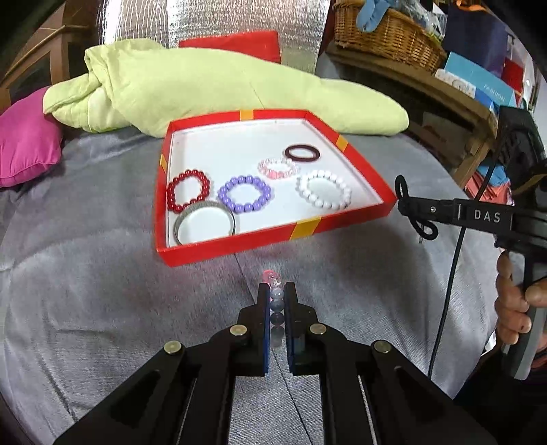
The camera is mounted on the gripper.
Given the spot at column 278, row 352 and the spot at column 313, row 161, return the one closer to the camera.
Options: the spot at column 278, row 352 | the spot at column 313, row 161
the spot at column 278, row 352
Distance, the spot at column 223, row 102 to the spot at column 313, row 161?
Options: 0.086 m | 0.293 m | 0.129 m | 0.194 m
0.194 m
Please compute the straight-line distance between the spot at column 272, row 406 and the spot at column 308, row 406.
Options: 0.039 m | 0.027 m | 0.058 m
0.027 m
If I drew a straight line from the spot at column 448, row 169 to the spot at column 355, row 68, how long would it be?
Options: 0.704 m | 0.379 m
0.704 m
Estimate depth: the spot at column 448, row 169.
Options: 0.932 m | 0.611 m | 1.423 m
0.611 m
